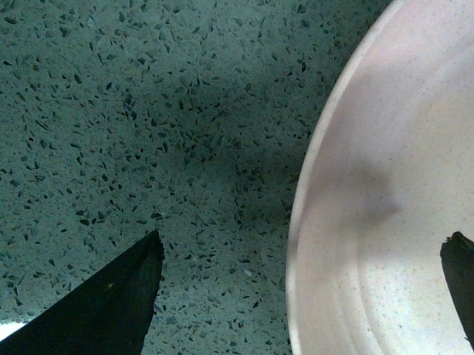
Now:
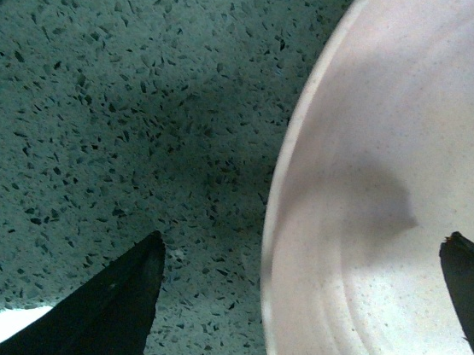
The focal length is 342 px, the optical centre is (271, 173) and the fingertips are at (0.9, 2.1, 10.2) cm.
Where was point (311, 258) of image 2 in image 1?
[330, 260]
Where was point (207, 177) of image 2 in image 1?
[235, 185]
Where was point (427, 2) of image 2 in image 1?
[434, 28]
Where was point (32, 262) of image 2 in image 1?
[79, 259]
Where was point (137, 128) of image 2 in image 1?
[175, 140]
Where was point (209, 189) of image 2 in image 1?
[237, 196]
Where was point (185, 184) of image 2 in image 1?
[216, 191]
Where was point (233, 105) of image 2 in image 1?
[259, 120]
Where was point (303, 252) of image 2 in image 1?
[323, 253]
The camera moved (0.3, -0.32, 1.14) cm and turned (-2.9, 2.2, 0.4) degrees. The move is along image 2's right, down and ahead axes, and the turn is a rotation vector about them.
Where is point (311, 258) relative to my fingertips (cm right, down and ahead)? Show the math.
Match in image 1: (330, 260)
Lens distortion: small
Without the rotation = (330, 260) rotated by (2.9, -2.2, -0.4) degrees = (316, 241)
Parallax in y = 241 − 258 = -17 px
Pixels from centre = 241 − 173 = 68 px
Depth = (focal length × move down − pixels from centre × move ahead) ÷ parallax = (342 × (-0.32) − 68 × 1.14) ÷ (-17) = (-109.44 − 77.52) ÷ (-17) = -186.96 ÷ (-17) = 11.0 cm
Right of the camera = (x − centre x) × depth ÷ focal length = (311 − 271) × 11.0 ÷ 342 = 1.3 cm
Down from the camera = (y − centre y) × depth ÷ focal length = (258 − 173) × 11.0 ÷ 342 = 2.7 cm
From the fingertips = (right, down, depth) − fingertips = (1.3, 2.7, 11.0) − (0.9, 2.1, 10.2) = (0.4, 0.6, 0.8) cm
Would closing now pinch that exact spot? yes
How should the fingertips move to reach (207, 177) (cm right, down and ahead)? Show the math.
Match in image 1: (235, 185)
Lens distortion: small
Without the rotation = (235, 185) rotated by (2.9, -2.2, -0.4) degrees = (222, 168)
Parallax in x = 222 − 207 = 15 px
Pixels from centre = 222 − 271 = -49 px
Depth = (focal length × move right − pixels from centre × move ahead) ÷ parallax = (342 × 0.3 − (-49) × 1.14) ÷ 15 = (102.6 − (-55.86)) ÷ 15 = 158.46 ÷ 15 = 10.6 cm
Right of the camera = (x − centre x) × depth ÷ focal length = (207 − 271) × 10.6 ÷ 342 = -2.0 cm
Down from the camera = (y − centre y) × depth ÷ focal length = (177 − 173) × 10.6 ÷ 342 = 0.1 cm
From the fingertips = (right, down, depth) − fingertips = (-2.0, 0.1, 10.6) − (0.9, 2.1, 10.2) = (-2.9, -2.0, 0.4) cm
Would closing now pinch that exact spot? maybe
